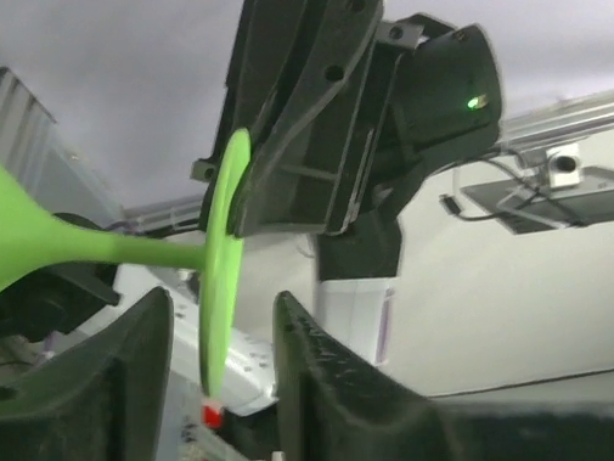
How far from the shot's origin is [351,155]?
22.9 cm

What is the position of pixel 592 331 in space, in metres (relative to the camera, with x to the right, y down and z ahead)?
(0.938, 0.335, 1.851)

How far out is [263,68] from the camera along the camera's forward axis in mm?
201

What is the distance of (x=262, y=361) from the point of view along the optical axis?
49.5 centimetres

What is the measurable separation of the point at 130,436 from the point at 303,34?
0.17m

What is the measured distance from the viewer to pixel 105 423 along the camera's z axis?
0.290 ft

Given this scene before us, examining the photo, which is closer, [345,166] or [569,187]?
[345,166]

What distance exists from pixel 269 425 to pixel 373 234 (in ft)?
0.80

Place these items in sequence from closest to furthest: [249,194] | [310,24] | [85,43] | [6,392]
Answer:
[6,392] < [249,194] < [310,24] < [85,43]

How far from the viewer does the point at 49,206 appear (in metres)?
0.58

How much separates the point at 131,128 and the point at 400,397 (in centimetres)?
64.8

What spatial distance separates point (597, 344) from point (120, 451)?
7.060 feet

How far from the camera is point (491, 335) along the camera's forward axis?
69.97 inches

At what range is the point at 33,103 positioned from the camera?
1.972 feet

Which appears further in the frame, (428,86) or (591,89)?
(591,89)

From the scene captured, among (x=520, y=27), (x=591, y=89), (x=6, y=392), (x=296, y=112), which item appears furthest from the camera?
(x=591, y=89)

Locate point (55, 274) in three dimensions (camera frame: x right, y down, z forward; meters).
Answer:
(-0.185, 0.032, 0.366)

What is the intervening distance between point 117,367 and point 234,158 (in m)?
0.09

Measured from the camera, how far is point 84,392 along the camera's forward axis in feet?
0.25

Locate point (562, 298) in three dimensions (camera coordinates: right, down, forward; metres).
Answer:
(0.738, 0.199, 1.624)

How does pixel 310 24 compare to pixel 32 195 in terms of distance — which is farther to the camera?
pixel 32 195

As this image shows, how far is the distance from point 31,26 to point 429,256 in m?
1.03

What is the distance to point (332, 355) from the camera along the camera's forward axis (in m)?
0.10
